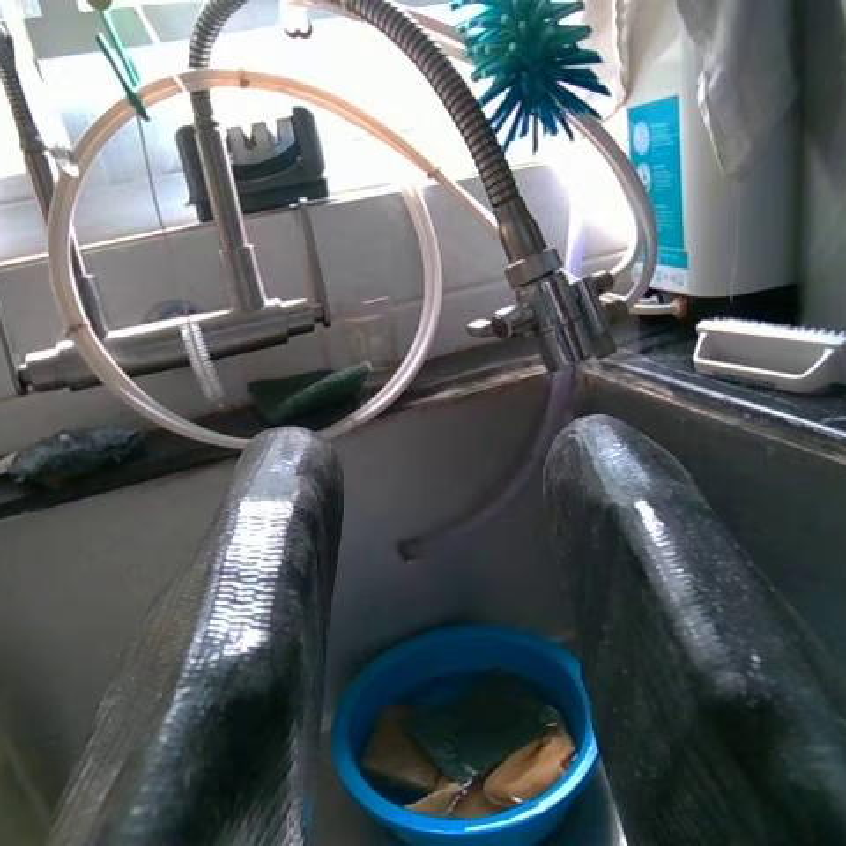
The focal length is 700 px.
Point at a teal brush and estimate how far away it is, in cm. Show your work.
Pixel: (522, 48)
Opposite edges: (475, 80), (583, 47)
Span in the image = √((583 - 475)² + (80 - 47)²) = 113 px
True span ≈ 4.8 cm
Distance from the camera = focal length · true span / span in the image = 700 · 4.8 / 113 = 29.7 cm
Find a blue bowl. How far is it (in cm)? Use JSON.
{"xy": [460, 651], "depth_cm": 46.8}
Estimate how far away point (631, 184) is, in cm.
34.0
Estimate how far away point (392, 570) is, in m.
0.471
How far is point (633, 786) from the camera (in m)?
0.070
